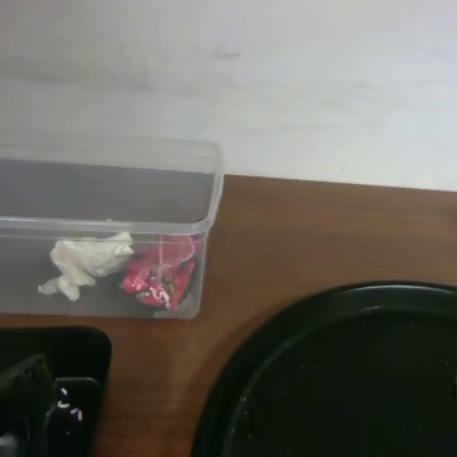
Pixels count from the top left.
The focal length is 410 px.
what correction lines the end effector up with the black tray located at x=335, y=386? horizontal and vertical
Tell me briefly.
Answer: Move 0.06 meters right and 0.16 meters down to align with the black tray located at x=335, y=386.
How far does the hand need to go straight ahead to be even with the black tray located at x=335, y=386? Tell me briefly.
Answer: Something like 0.15 meters.
